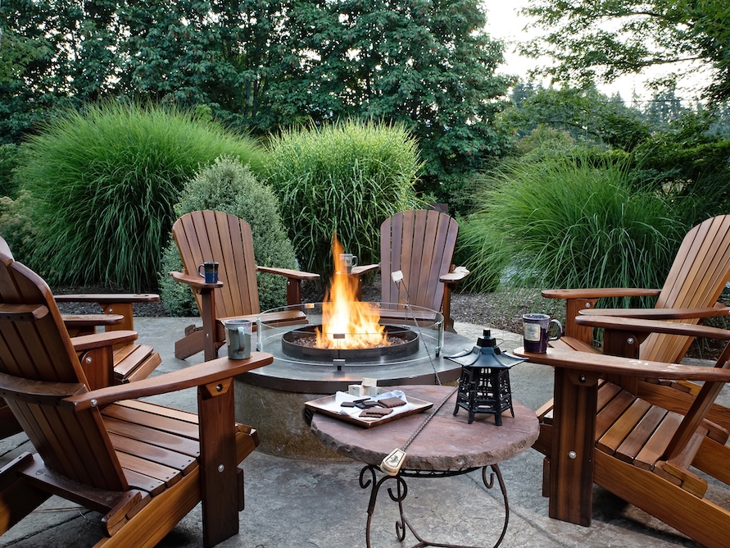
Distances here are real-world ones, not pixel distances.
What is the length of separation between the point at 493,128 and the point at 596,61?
865cm

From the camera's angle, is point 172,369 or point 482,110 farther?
point 482,110

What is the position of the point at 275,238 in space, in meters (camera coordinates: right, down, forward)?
(-0.83, -0.33, 5.33)

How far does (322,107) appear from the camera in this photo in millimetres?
14577

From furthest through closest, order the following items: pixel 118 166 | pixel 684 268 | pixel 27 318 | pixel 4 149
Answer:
pixel 4 149 → pixel 118 166 → pixel 684 268 → pixel 27 318

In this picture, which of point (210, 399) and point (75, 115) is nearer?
point (210, 399)

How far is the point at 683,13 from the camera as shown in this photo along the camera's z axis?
419cm

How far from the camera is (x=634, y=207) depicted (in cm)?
415

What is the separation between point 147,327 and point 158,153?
7.62 ft

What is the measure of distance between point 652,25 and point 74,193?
606 cm

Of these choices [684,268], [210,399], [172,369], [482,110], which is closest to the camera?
[210,399]

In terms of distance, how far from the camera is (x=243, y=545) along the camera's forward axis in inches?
70.3

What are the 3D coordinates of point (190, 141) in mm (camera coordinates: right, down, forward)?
(-2003, -1520, 6619)

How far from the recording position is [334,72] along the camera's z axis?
14.6 metres

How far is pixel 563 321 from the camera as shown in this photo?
14.5ft

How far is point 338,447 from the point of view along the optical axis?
1.51 m

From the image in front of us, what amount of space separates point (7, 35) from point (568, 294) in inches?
574

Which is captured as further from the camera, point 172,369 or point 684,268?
point 172,369

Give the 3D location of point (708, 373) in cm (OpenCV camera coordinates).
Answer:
(97, 28, 159)

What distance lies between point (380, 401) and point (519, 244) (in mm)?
3034

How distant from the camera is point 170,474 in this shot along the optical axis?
64.5 inches

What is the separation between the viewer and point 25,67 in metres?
13.4

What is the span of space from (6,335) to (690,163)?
4755 mm
